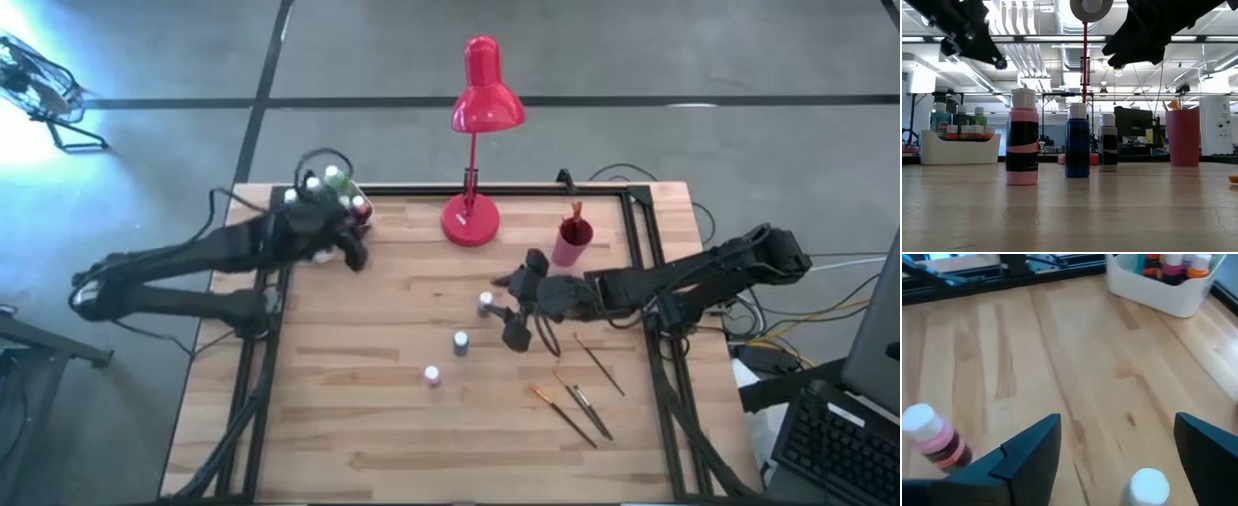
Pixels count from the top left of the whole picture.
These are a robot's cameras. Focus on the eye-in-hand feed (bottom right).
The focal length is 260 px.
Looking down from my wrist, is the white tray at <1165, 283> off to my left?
No.
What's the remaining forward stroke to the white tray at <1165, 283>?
39.3 cm along the approach axis.
